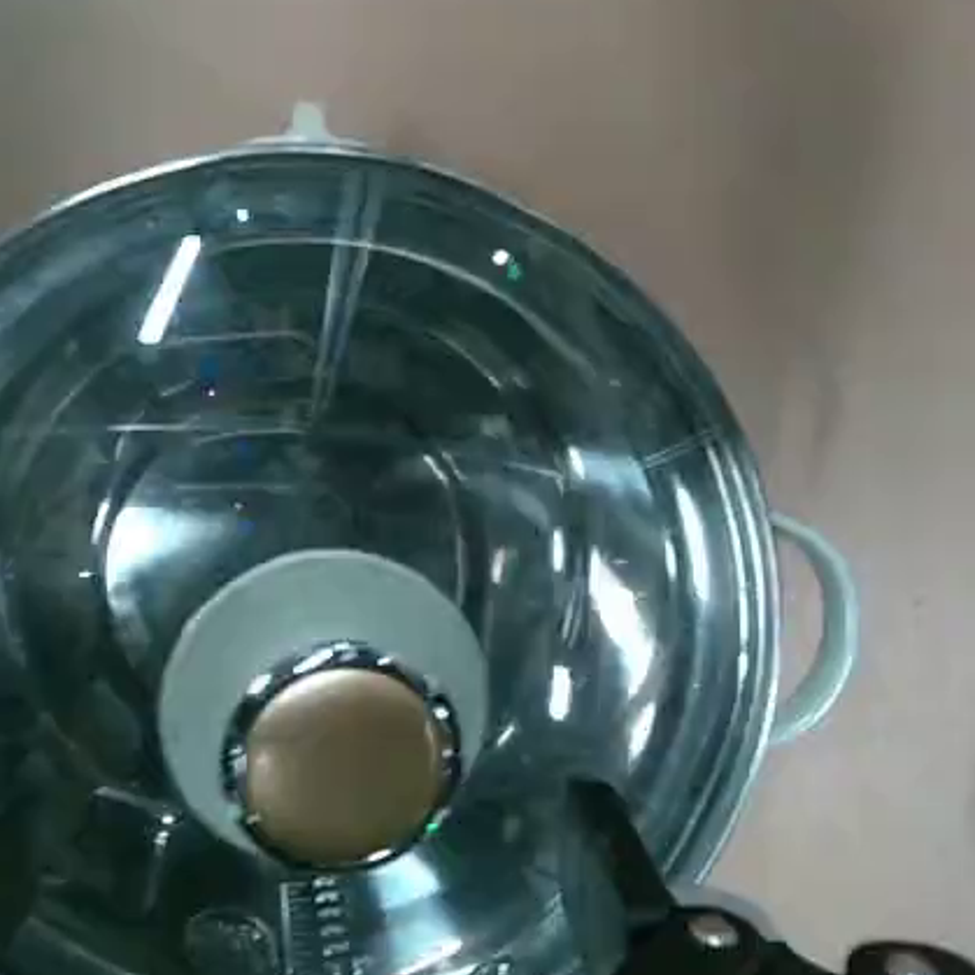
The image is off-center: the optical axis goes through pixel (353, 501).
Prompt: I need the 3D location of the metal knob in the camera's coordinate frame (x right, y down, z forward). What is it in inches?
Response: -0.1, 1.8, 6.4

